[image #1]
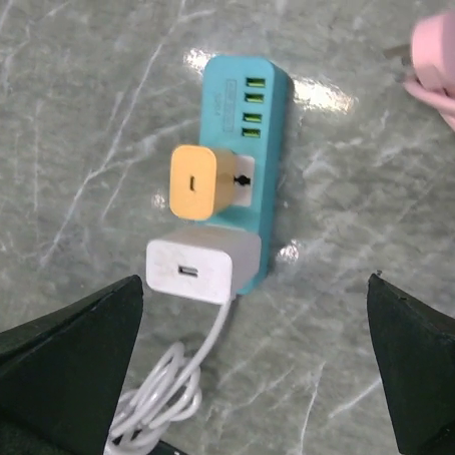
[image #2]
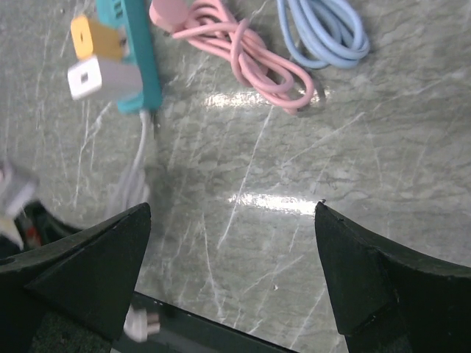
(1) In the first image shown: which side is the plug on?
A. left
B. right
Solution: B.
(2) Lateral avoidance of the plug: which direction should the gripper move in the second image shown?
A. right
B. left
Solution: A.
